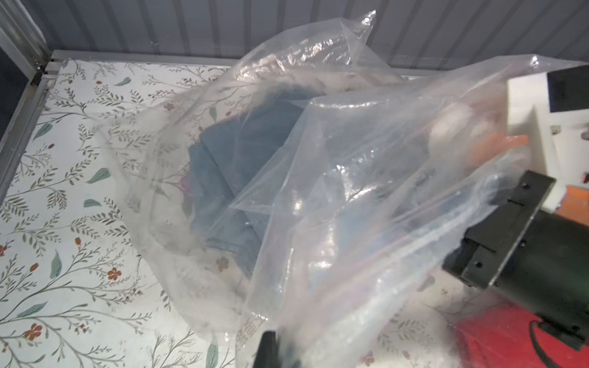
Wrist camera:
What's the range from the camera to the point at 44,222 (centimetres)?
31.5 centimetres.

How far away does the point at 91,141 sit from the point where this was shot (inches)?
14.8 inches.

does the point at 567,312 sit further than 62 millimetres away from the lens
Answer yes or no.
Yes.

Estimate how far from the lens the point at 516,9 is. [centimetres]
49.4 centimetres.

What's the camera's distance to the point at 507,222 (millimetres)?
154 millimetres.

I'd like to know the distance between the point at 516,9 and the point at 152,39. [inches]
25.0 inches.

